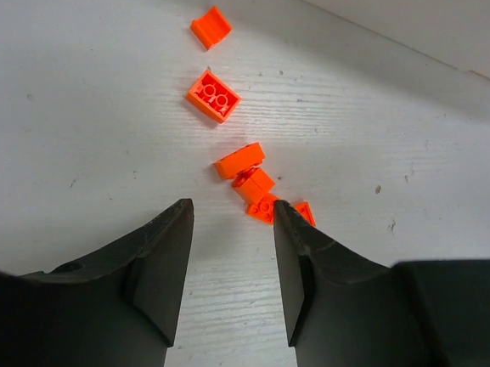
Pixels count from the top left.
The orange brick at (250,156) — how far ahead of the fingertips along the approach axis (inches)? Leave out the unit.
1.3

